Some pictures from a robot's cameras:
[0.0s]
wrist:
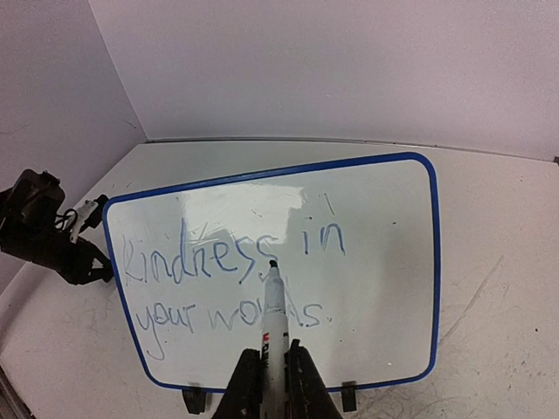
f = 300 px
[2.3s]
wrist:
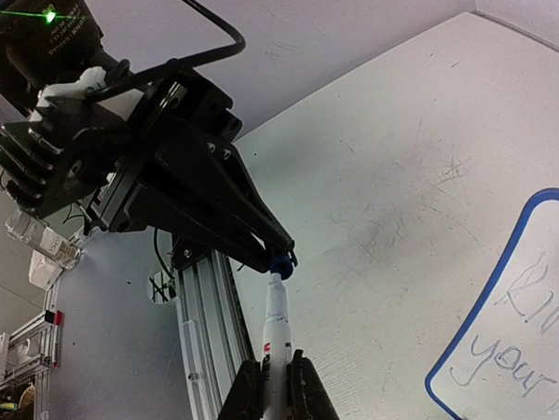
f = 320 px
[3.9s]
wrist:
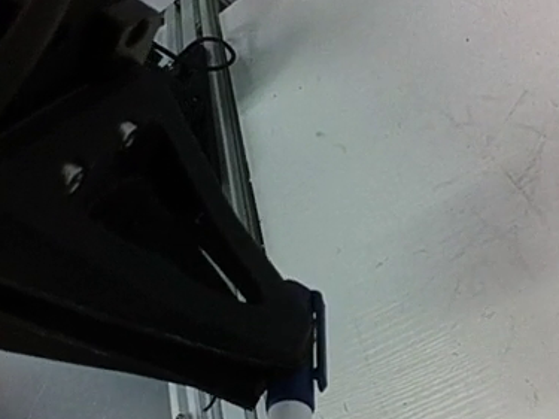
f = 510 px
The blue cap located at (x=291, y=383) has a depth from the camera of 112mm.
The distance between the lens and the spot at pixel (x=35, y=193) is 87mm.
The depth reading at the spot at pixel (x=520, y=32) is 323mm.
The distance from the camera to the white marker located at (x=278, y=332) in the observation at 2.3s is 104mm.
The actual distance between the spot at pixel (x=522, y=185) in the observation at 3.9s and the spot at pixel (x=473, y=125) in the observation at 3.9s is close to 57mm.
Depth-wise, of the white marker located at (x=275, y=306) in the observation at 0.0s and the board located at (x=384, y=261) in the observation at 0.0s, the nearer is the white marker.
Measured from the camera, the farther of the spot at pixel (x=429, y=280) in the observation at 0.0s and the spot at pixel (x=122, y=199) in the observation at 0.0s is the spot at pixel (x=122, y=199) in the observation at 0.0s.
